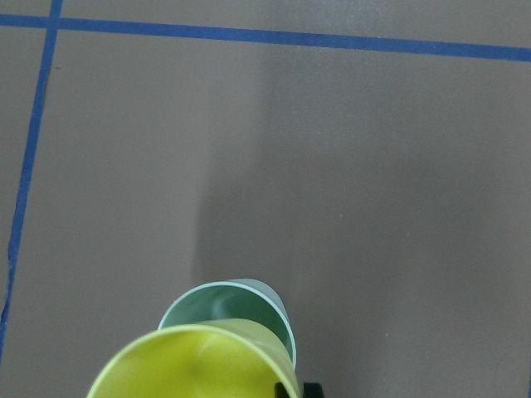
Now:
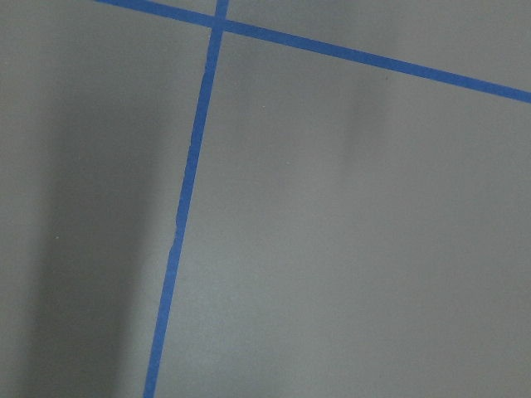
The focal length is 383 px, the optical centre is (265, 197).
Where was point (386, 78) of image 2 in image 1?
out of view
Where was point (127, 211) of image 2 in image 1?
[472, 297]
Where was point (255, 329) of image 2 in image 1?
out of view
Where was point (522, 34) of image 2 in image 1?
out of view
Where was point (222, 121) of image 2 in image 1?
out of view
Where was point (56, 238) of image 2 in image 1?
[386, 334]
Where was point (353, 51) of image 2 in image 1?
out of view
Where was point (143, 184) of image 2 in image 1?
[489, 261]
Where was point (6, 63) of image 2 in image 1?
[320, 133]
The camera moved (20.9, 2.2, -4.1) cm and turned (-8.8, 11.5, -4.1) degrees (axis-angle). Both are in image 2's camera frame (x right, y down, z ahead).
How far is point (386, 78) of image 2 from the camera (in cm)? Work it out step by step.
Same point in image 1: out of view, so can't triangulate
Depth by eye ≈ 35.4 cm
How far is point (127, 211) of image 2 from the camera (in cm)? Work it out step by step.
Same point in image 1: (472, 297)
Lens distortion: small
Without the rotation = (472, 297) rotated by (8.8, -11.5, 4.1) degrees = (372, 241)
Parallax in x = 372 - 127 = 245 px
Pixels from centre = 372 - 265 = 107 px
Depth = (focal length × move right - pixels from centre × move ahead) / parallax = (383 × 20.9 - 107 × (-4.1)) / 245 = (8004.7 - (-438.7)) / 245 = 8443.4 / 245 = 34.5 cm
